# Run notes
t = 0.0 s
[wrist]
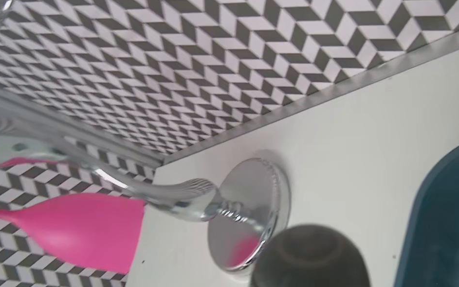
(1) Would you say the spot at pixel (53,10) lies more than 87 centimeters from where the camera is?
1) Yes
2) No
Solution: 2)
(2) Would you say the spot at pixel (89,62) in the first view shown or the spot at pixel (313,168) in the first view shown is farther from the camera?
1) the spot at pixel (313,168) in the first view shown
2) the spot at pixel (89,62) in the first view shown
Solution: 2)
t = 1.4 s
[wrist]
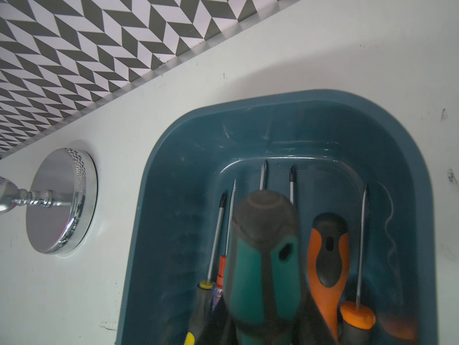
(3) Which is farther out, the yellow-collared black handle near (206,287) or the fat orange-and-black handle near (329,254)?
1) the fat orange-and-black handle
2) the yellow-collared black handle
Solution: 2)
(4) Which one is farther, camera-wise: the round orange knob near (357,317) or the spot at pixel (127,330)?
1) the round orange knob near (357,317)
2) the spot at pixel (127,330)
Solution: 2)
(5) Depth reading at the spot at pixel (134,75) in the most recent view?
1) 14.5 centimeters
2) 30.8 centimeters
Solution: 2)
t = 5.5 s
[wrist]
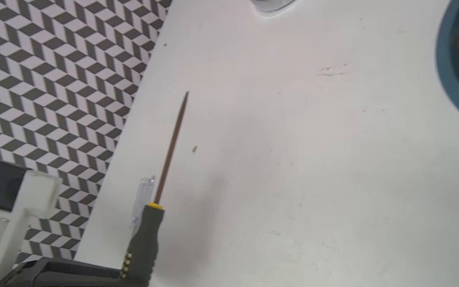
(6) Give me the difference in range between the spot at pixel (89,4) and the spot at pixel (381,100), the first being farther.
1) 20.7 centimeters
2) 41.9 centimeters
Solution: 2)
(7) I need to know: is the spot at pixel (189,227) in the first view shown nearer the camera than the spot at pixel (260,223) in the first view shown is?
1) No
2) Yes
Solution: 1)
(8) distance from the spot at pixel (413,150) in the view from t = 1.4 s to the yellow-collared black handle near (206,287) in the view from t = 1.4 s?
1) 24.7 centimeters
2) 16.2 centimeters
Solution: 2)
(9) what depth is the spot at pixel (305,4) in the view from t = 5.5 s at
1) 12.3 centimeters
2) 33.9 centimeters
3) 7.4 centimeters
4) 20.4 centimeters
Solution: 2)
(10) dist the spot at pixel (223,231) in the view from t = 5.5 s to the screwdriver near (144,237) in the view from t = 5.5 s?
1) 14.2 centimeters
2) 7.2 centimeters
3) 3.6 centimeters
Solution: 2)
